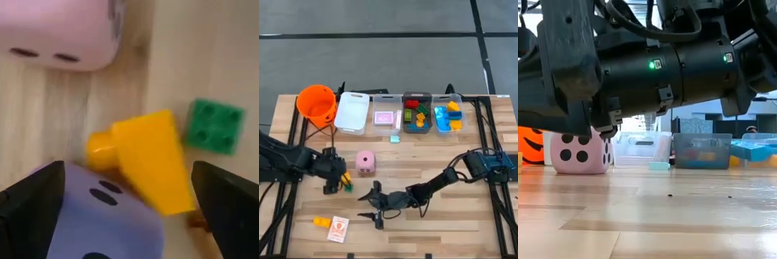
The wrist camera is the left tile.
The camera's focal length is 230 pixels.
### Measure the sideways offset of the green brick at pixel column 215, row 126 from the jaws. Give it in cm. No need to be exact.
6 centimetres to the right

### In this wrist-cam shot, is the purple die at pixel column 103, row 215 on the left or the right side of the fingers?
left

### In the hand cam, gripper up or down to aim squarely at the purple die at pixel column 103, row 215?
down

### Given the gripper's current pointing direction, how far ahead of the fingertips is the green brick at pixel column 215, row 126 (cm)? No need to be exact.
4 centimetres

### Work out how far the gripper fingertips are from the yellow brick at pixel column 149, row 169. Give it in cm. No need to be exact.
3 centimetres

